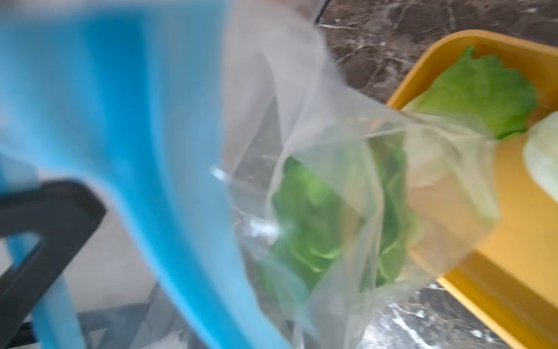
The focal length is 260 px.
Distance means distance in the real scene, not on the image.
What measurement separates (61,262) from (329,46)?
546mm

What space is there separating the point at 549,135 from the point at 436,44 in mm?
161

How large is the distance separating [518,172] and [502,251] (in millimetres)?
93

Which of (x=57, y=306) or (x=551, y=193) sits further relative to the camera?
(x=551, y=193)

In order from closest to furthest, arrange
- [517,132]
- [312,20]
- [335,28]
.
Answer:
[517,132] < [335,28] < [312,20]

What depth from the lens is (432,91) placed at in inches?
11.76

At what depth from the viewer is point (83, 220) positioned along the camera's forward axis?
8.8cm

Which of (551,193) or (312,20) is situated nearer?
(551,193)

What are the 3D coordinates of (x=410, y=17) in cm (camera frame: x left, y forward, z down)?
(-22.6, 43.5, -25.0)

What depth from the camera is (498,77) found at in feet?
0.840

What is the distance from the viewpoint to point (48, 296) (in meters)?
0.096

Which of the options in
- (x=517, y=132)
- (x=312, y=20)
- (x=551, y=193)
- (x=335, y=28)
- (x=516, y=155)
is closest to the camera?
(x=551, y=193)

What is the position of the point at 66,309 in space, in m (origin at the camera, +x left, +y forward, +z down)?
(0.080, 0.101, 0.048)

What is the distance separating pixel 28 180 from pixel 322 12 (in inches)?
24.06

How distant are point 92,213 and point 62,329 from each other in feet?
0.159

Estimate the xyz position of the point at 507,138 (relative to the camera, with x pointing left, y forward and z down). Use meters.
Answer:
(-0.293, 0.309, -0.042)

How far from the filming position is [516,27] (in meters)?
0.336

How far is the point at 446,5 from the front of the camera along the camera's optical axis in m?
0.402

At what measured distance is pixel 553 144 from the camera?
0.237 meters

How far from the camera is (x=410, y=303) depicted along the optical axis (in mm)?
338

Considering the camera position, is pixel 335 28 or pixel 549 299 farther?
pixel 335 28

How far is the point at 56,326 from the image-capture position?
0.325 ft

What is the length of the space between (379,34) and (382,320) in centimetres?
44.9
